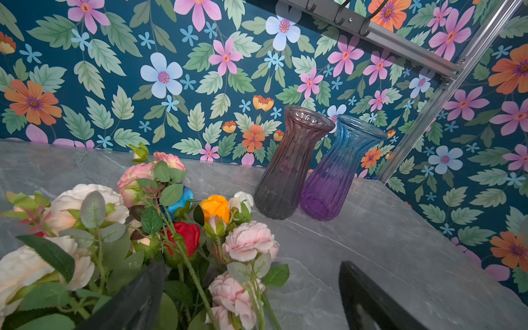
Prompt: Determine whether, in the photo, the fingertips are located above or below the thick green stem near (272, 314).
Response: above

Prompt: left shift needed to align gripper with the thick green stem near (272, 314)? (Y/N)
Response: N

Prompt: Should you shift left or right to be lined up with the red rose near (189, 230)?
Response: left

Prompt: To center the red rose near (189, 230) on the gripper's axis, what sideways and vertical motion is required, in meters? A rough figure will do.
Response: left by 0.09 m / down by 0.11 m

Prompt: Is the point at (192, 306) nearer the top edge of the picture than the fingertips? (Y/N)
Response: N

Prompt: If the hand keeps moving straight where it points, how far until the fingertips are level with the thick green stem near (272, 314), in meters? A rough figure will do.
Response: 0.08 m

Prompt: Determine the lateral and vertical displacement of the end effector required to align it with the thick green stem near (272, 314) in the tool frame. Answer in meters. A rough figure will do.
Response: right by 0.03 m / down by 0.19 m

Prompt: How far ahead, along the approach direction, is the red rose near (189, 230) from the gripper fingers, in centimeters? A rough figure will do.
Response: 14 cm

